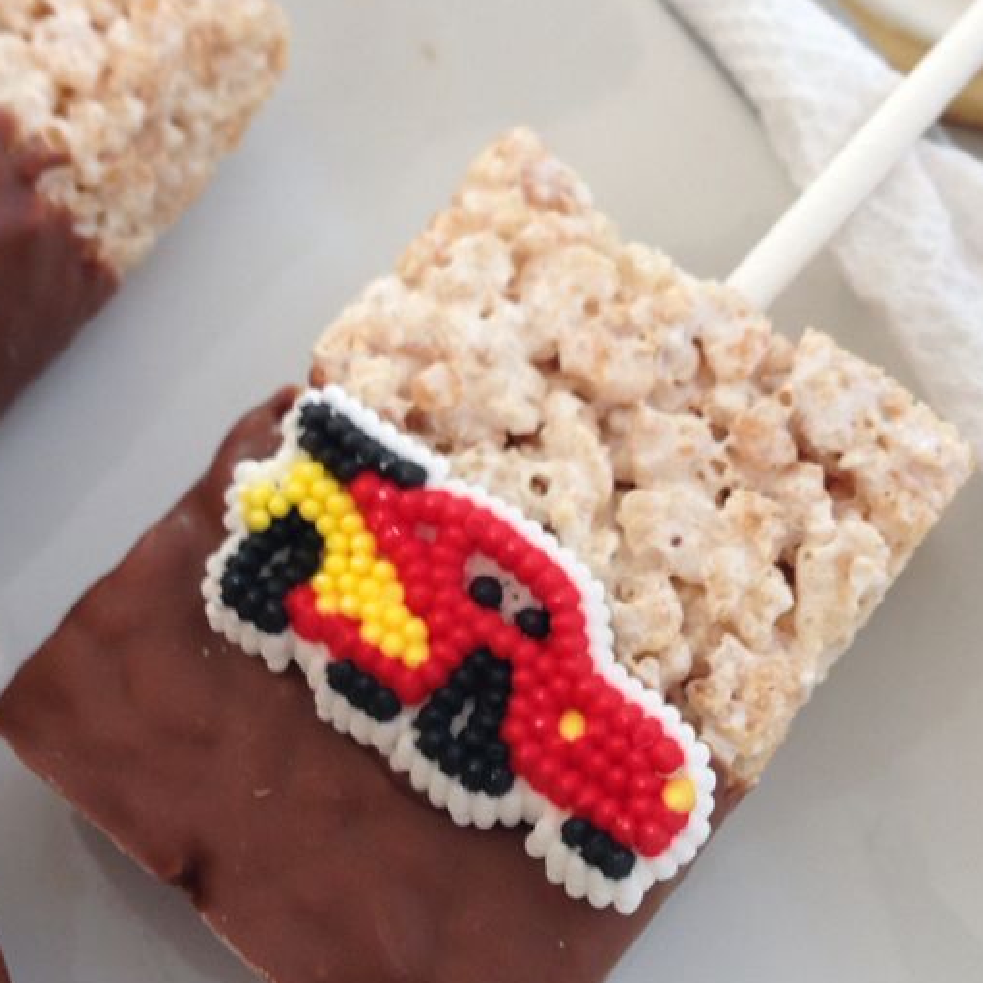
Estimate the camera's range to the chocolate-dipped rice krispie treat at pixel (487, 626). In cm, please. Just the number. 19.8
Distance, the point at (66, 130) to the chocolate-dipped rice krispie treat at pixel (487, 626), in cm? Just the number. 5.4
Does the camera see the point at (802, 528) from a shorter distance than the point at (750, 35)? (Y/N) Y
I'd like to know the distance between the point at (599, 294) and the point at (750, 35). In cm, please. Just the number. 4.1
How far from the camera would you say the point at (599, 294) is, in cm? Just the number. 21.3
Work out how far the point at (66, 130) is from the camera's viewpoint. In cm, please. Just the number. 22.0
